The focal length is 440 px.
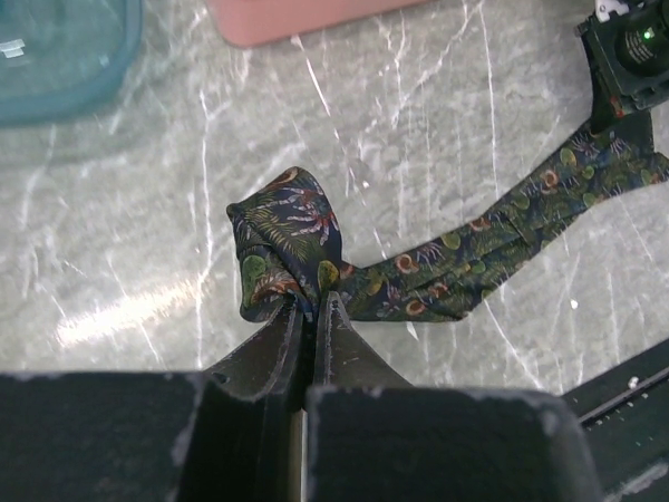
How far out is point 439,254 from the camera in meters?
0.411

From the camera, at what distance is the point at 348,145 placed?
420 millimetres

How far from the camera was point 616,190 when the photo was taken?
1.551ft

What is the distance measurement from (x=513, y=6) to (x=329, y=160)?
30.2 cm

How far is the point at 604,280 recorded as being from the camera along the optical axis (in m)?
0.454

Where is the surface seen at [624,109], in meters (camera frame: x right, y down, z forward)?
(0.265, -0.129, 0.393)

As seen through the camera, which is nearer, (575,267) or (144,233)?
(144,233)

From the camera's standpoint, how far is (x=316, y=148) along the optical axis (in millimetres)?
412

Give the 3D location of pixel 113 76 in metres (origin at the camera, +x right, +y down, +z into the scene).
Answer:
(-0.159, -0.125, 0.309)

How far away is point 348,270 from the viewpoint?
1.273 ft

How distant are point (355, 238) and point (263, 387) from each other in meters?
0.335

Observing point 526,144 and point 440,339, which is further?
point 526,144

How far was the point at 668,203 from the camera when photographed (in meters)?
0.492

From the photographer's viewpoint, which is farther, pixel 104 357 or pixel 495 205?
pixel 495 205

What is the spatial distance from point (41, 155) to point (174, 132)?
108 mm

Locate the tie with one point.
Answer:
(287, 232)

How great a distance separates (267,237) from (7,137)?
0.334 m

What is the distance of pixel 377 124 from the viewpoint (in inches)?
16.95
